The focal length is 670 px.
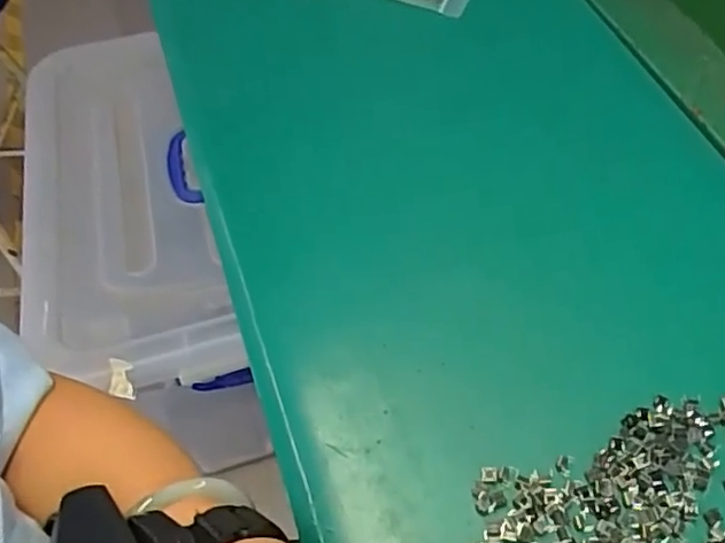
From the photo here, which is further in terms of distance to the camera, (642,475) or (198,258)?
(198,258)

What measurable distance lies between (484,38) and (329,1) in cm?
12.6

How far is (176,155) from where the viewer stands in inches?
38.89

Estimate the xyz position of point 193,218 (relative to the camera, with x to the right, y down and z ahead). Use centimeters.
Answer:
(-21.5, -6.6, 92.7)

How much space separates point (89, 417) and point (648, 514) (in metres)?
0.26

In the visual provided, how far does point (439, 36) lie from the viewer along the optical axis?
1.741ft

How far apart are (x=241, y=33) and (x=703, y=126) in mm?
399

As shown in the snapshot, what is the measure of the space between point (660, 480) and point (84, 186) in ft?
3.09

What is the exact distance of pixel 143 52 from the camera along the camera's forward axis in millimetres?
1098

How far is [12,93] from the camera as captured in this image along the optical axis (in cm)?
128.5

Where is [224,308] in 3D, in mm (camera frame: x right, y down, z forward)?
(-155, 45, 805)

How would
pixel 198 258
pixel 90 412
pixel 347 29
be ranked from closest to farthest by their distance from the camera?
pixel 90 412, pixel 347 29, pixel 198 258

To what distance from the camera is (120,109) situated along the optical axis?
106.8cm

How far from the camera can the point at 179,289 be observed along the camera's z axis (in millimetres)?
833

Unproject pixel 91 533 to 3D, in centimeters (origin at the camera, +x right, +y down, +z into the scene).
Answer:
(-9.5, 9.4, 24.6)

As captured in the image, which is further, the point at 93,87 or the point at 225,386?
the point at 93,87

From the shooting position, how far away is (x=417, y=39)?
1.755ft

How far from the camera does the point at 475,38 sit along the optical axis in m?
0.53

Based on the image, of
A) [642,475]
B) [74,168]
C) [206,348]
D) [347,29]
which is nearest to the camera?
[642,475]

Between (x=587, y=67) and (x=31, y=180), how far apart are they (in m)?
0.83

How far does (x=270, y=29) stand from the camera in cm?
59.4

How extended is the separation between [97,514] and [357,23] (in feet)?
1.37
